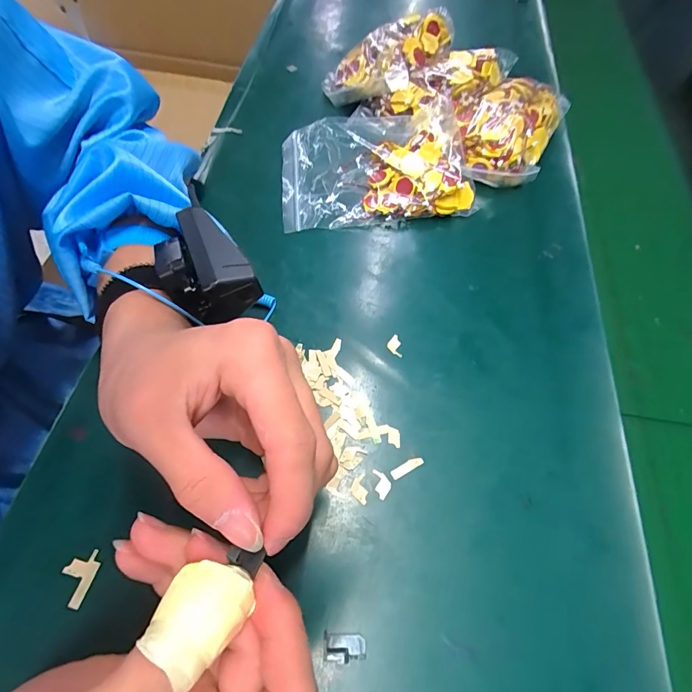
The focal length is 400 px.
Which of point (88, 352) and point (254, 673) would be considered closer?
point (254, 673)

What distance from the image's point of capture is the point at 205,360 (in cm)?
16.0

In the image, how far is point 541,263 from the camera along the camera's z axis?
33.4 centimetres

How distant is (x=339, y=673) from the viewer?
0.198 m

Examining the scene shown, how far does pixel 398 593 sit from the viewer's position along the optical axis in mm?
215

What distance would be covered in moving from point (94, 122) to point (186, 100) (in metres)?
0.550

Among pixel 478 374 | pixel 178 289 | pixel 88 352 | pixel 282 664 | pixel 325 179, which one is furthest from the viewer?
pixel 88 352

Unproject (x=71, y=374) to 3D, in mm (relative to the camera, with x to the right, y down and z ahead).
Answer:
(-267, 28, 388)

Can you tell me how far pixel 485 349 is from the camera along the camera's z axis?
292 mm

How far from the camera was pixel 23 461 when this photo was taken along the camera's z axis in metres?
0.337

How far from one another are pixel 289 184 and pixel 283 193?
1.0 cm

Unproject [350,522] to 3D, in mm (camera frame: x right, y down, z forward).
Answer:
(2, 103, 232)

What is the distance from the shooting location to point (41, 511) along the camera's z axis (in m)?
0.234

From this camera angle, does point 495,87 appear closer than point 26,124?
No

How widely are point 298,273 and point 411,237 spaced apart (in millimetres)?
106

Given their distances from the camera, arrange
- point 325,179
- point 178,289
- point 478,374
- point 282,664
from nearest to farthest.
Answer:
point 282,664
point 178,289
point 478,374
point 325,179

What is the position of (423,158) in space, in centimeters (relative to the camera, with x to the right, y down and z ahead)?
(6.8, -16.4, 34.9)

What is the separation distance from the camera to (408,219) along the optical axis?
34.7 centimetres

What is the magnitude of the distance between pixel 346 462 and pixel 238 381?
0.117 meters

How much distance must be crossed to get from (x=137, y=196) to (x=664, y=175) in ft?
2.425

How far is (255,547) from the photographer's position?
0.489 ft

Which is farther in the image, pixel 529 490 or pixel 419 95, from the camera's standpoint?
pixel 419 95

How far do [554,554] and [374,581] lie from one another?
0.341 feet
